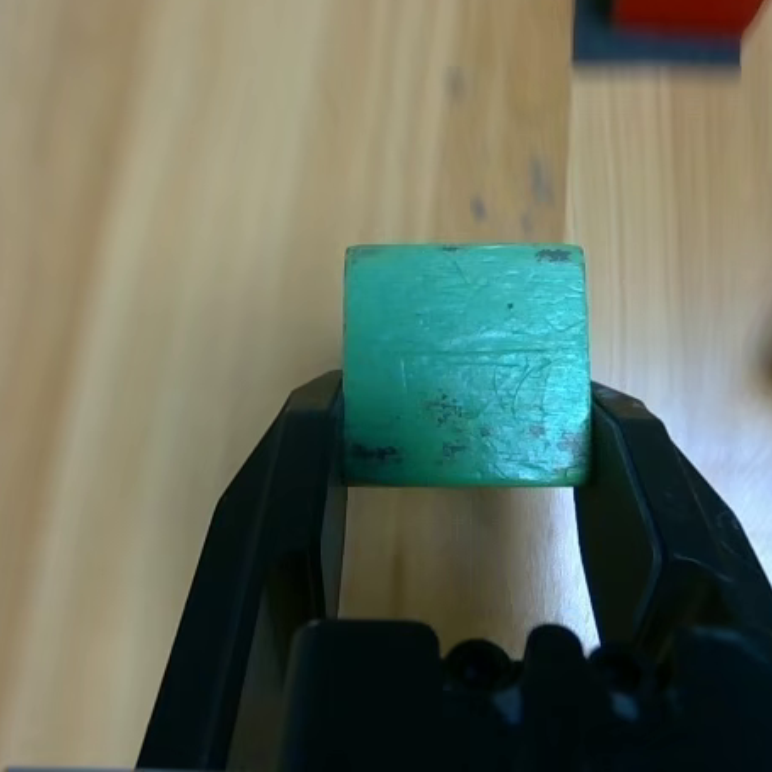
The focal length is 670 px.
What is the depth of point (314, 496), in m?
0.082
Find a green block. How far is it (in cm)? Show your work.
Location: (462, 367)
Edge pixels: (343, 364), (589, 364)
Size in the image = 589 − 343 = 246 px
True size ≈ 3.9 cm
Depth = focal length × true size / size in the image = 670 × 3.9 / 246 = 10.6 cm
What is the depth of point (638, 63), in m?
0.198
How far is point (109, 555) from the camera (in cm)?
17.8
